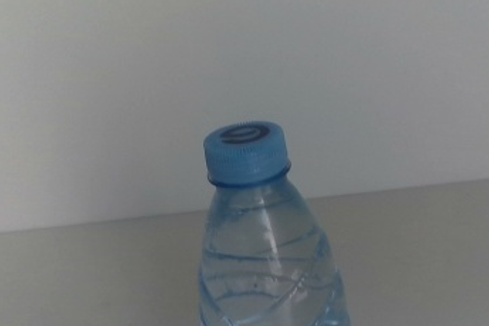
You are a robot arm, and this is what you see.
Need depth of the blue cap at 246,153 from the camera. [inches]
9.4 in
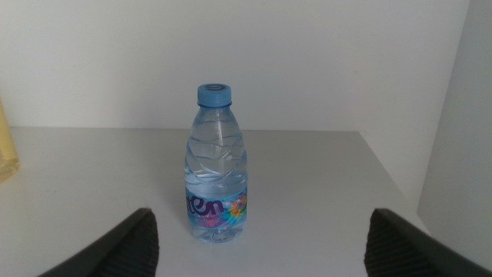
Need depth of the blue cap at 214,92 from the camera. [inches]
12.5 in
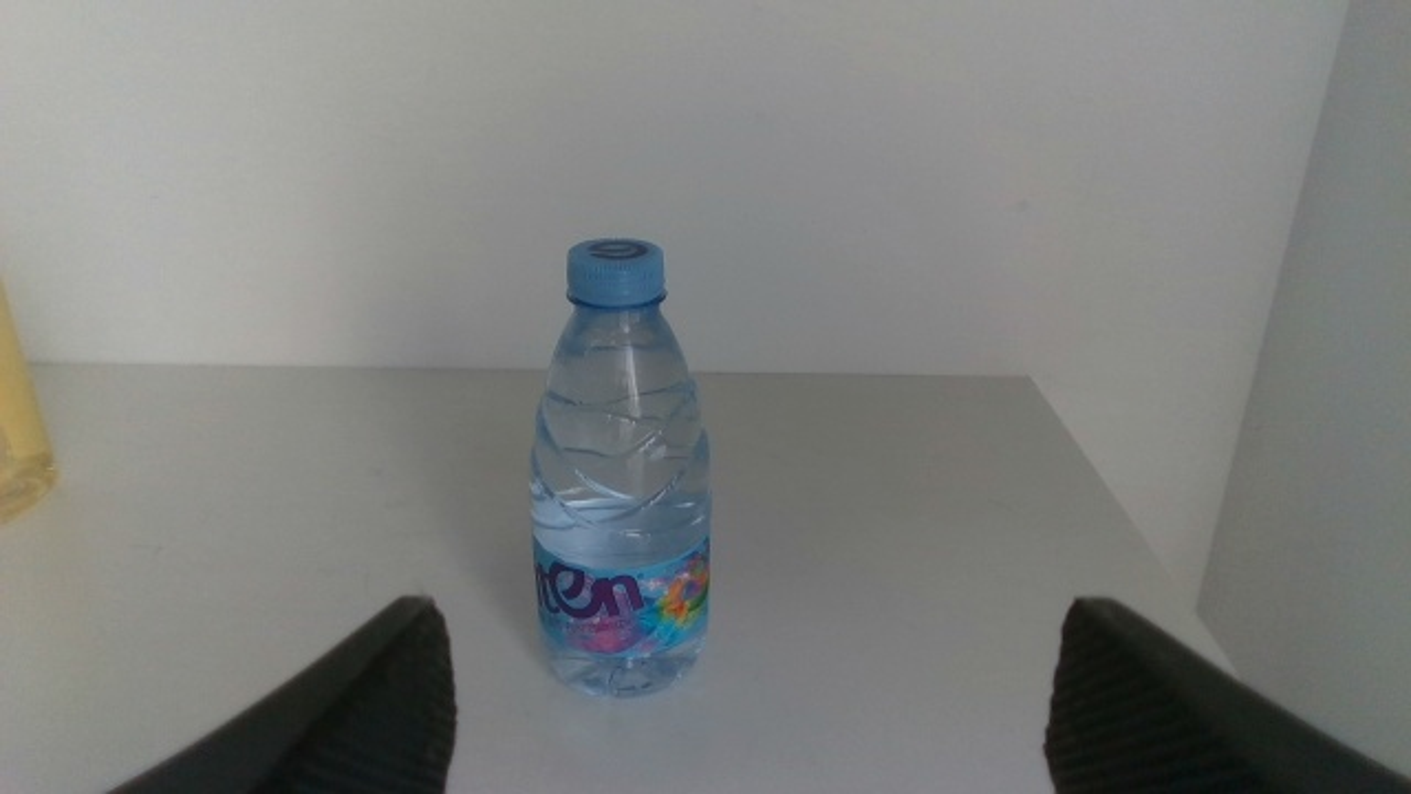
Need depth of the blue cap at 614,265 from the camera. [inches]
12.5 in
